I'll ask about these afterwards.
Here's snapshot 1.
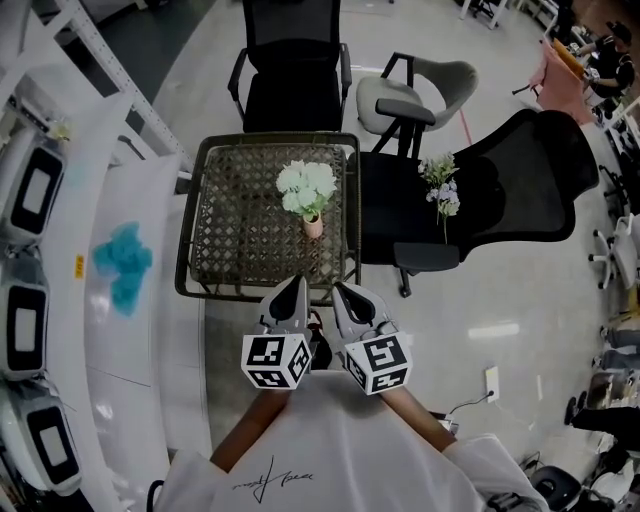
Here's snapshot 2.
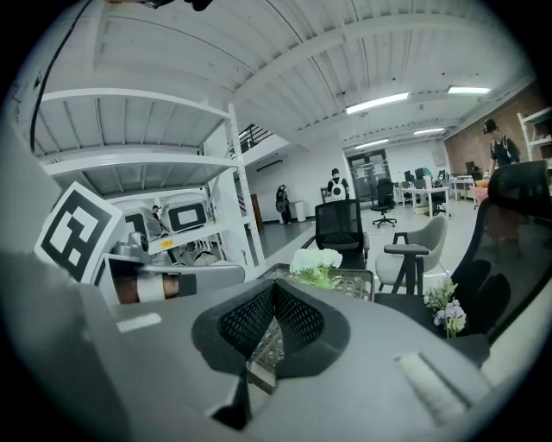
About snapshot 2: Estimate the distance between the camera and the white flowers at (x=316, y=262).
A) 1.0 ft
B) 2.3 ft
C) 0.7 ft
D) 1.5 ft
A)
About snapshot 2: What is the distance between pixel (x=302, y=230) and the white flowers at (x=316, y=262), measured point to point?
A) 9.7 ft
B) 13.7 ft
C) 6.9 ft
A)
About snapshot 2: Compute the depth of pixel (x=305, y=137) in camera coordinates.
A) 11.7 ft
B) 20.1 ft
A)
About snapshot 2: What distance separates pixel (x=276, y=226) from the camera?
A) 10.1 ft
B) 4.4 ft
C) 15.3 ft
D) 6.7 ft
C)
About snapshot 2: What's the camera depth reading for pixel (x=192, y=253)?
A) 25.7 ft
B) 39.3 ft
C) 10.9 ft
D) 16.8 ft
C)
